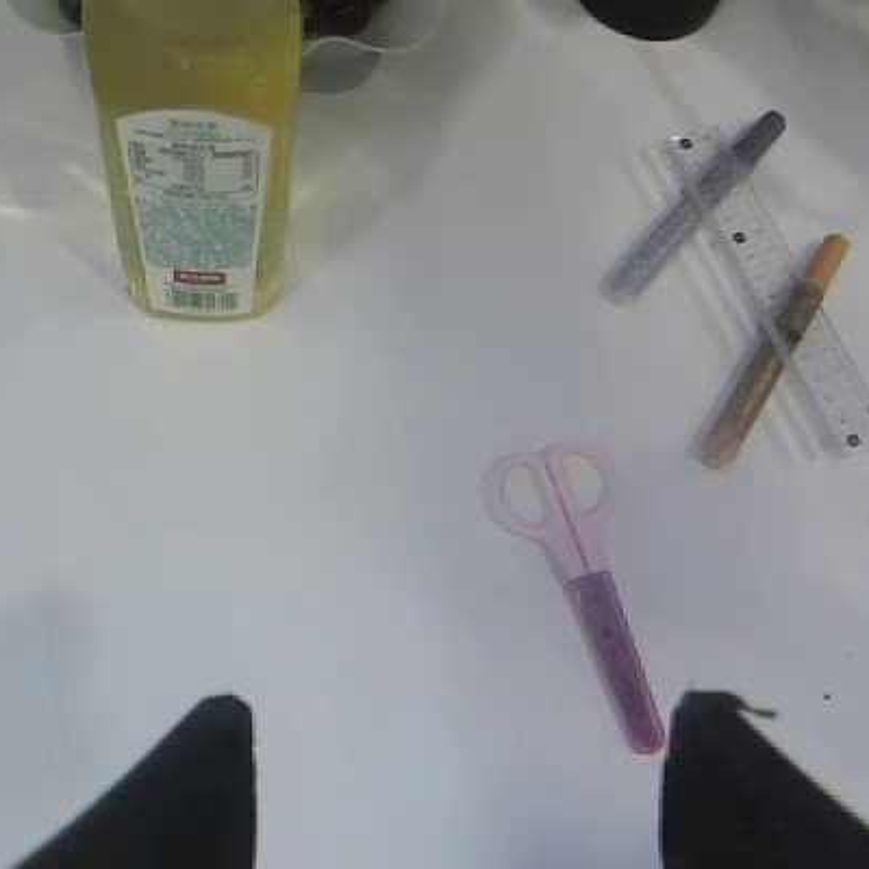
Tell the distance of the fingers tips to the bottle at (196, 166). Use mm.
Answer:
253
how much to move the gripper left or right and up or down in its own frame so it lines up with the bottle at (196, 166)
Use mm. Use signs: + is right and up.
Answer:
[-78, 47]
